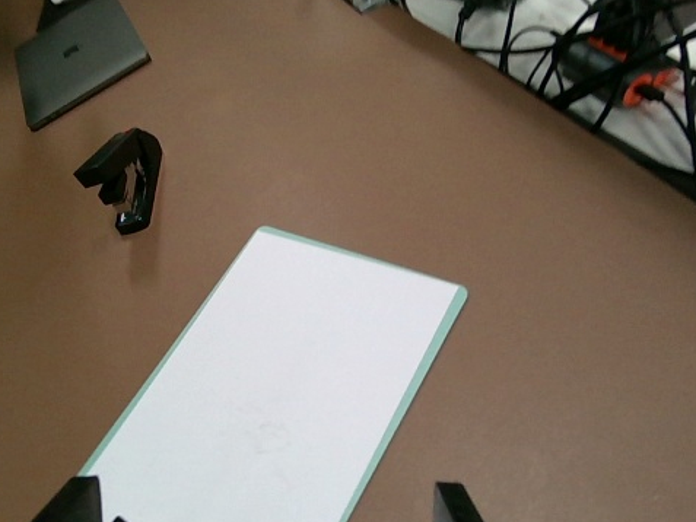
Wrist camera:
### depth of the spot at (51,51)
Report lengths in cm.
95.6 centimetres

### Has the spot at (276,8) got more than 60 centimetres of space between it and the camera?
yes

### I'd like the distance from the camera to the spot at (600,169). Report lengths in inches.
19.1 inches

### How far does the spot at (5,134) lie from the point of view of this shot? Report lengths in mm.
852 millimetres

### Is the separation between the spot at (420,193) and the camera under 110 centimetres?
yes

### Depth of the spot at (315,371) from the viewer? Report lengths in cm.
44.2 centimetres

